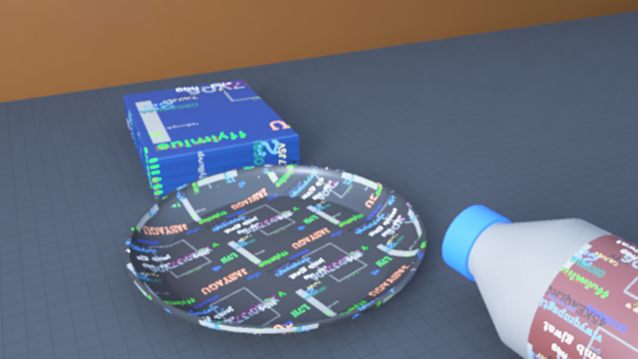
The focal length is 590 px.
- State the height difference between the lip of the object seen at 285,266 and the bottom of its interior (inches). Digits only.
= 0.5
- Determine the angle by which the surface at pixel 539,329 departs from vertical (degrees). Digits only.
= 9
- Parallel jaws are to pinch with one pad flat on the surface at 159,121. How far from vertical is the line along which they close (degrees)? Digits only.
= 0
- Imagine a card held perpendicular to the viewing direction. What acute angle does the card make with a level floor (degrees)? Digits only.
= 63
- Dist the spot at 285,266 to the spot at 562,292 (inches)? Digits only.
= 5.1
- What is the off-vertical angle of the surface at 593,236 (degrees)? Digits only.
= 86
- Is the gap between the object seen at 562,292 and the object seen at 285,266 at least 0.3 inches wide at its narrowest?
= yes
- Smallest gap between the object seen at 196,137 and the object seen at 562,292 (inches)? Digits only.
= 5.7
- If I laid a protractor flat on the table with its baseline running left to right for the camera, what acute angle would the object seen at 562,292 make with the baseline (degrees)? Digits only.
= 56
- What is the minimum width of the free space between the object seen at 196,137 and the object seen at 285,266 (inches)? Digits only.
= 0.4
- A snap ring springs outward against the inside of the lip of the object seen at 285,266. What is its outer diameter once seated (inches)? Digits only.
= 5.5
